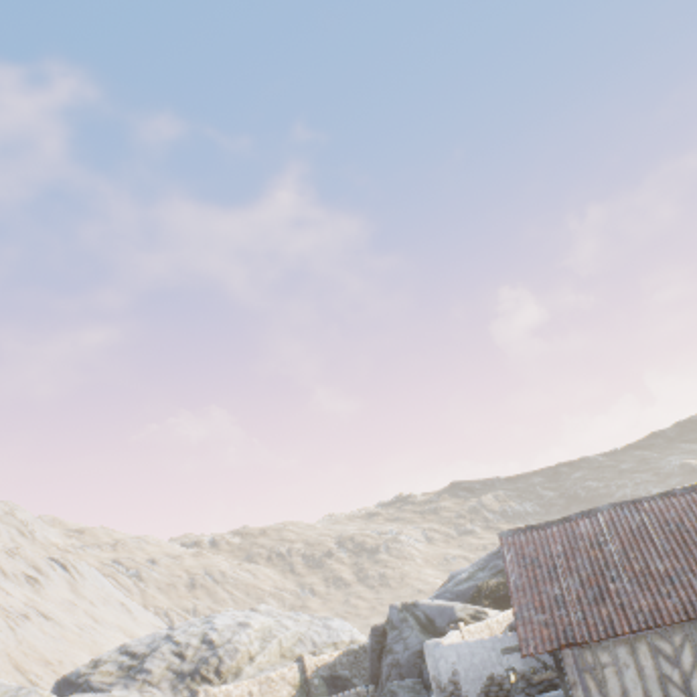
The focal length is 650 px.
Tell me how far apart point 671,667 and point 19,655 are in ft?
198

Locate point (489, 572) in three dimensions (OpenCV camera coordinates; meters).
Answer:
(8.39, 13.30, 36.06)

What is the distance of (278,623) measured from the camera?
41.4 metres

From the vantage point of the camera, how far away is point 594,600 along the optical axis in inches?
587

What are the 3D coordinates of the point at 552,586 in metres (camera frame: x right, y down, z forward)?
(5.35, 6.26, 15.81)

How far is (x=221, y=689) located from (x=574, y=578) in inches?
743

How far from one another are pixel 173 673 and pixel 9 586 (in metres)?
49.0

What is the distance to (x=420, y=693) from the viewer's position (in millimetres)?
27580

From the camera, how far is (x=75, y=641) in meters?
66.7

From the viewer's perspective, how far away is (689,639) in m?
13.4

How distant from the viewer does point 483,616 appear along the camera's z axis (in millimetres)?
30591

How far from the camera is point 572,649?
14.1 meters

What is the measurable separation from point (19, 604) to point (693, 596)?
238 ft

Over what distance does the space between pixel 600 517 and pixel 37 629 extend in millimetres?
65155

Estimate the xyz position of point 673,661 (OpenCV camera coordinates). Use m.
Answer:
(7.46, 7.19, 13.40)

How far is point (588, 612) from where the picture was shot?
14.7 meters

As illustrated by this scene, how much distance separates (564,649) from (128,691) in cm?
2632

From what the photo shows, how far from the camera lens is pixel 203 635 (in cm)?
3815
